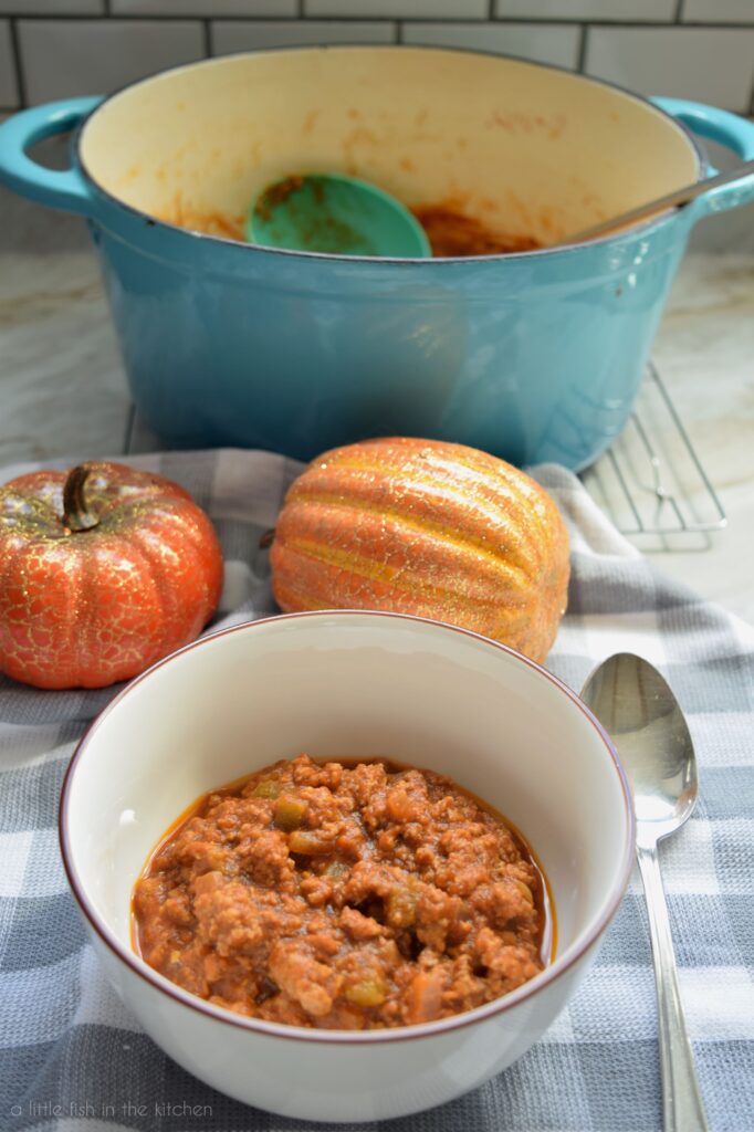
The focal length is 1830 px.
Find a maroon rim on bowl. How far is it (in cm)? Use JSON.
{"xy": [343, 1035], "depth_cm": 44.2}
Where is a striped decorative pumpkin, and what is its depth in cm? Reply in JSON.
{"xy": [425, 541], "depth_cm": 60.5}
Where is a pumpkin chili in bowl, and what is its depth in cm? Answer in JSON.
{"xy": [343, 897], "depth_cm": 50.1}
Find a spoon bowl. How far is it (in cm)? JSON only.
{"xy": [648, 742], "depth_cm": 58.7}
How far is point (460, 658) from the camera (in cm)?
53.7
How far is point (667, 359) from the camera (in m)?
0.832
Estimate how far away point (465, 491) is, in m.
0.616
